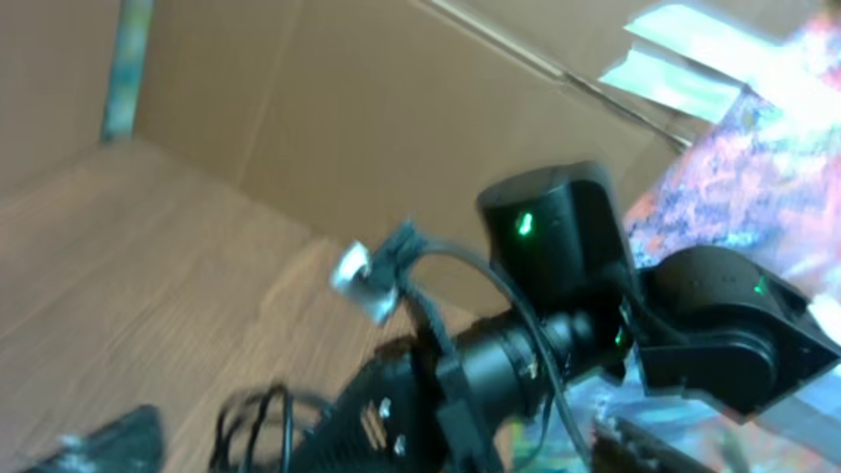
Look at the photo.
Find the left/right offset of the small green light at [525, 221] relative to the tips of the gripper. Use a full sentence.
To line the gripper up with the small green light at [525, 221], it needs to move 7.2 centimeters right.
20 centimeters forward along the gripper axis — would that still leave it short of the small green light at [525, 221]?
No.
